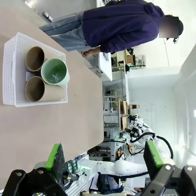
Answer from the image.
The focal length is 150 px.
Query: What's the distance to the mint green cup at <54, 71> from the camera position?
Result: 19.1 inches
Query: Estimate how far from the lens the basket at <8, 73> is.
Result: 14.5 inches
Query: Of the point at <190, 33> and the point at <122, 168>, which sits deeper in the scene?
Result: The point at <190, 33>
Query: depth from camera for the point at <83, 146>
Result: 35.0 inches
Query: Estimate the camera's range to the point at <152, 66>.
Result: 177.4 inches
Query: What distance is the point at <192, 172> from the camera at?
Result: 3.0 inches
